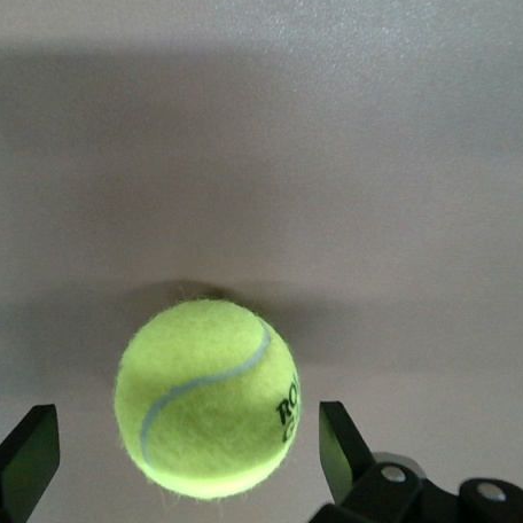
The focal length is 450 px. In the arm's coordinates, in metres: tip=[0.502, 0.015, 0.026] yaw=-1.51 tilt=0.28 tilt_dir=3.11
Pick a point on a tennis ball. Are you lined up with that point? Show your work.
Tennis ball: pixel (207, 396)
Where the gripper would land: (189, 411)
Offset right in the picture ≈ 0.007 m
Offset up in the picture ≈ 0.024 m
Picture right, in the arm's axes = (cos(yaw), sin(yaw)) = (cos(-1.51), sin(-1.51)) = (0.061, -0.998)
Picture up, in the arm's axes = (-sin(yaw), cos(yaw)) = (0.998, 0.061)
Move = offset right * picture right + offset up * picture up = 0.007 * (0.061, -0.998) + 0.024 * (0.998, 0.061) = (0.024, -0.006) m
Target = tip + move = (0.502, 0.015) + (0.024, -0.006) = (0.526, 0.009) m
Length of the move = sqrt(0.024^2 + (-0.006)^2) = 0.025 m
Lined up (within 0.02 m)? 0.025 >= 0.02, so no
